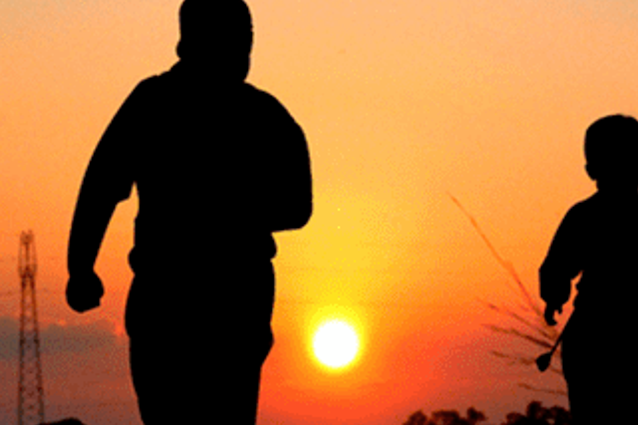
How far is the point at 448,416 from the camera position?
23.2 meters

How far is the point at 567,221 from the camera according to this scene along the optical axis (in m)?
15.9

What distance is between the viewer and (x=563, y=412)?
74.3ft

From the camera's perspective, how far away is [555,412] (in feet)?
74.2

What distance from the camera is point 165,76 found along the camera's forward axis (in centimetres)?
1216
